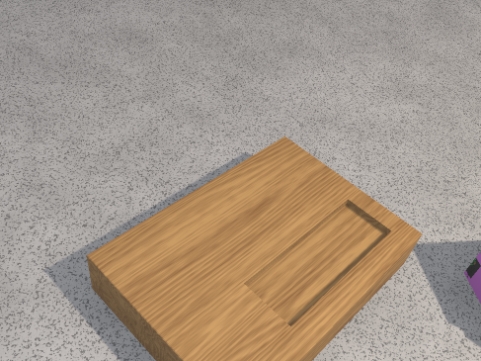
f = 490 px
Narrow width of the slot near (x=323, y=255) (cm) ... 4 cm
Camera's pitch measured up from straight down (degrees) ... 45°
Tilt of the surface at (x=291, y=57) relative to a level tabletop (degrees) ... 0°
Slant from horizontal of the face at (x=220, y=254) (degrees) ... 0°
